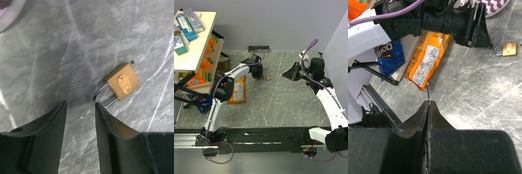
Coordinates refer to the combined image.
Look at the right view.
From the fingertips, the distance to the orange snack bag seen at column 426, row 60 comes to 39 cm.
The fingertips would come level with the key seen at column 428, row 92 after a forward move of 23 cm.
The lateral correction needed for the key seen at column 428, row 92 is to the left.
